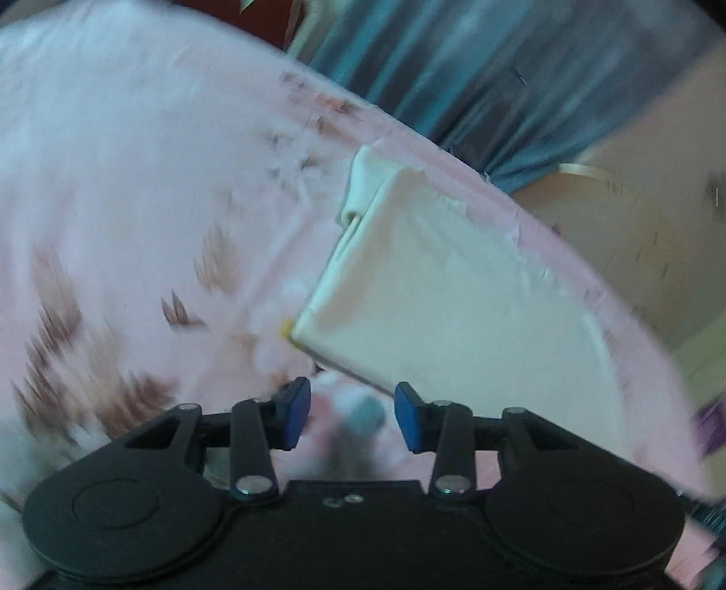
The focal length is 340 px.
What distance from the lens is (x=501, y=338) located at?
27.4cm

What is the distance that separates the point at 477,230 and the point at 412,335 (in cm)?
23.5

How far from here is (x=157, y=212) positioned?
0.171m

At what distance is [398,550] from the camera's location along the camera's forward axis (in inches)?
1.76

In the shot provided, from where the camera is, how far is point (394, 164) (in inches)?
14.62

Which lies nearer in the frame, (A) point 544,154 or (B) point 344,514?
(B) point 344,514

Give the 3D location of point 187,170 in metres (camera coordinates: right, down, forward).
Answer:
(-0.118, -0.098, 0.203)

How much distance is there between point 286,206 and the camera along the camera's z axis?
0.770 ft

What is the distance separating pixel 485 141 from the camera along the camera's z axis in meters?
1.405

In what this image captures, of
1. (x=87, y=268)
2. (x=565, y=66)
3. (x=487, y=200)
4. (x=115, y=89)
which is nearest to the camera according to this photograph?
(x=87, y=268)

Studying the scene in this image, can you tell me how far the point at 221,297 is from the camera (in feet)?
0.542

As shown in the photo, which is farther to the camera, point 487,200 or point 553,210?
point 553,210

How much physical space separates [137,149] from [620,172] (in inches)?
79.13

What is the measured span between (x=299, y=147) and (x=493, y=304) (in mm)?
237

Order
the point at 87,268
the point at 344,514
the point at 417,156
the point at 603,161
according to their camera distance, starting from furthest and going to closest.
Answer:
1. the point at 603,161
2. the point at 417,156
3. the point at 87,268
4. the point at 344,514

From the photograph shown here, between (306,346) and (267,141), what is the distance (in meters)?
0.206

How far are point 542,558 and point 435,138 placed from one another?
1.674 meters

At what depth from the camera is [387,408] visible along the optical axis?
175 millimetres

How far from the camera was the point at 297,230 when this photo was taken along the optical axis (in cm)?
22.5

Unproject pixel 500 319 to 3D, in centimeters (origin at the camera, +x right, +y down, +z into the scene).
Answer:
(13.4, 1.0, 29.1)

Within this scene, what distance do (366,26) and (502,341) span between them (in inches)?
61.46

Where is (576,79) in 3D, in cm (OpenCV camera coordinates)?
(104.3, -107.7, 104.9)

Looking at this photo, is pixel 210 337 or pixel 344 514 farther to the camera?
pixel 210 337
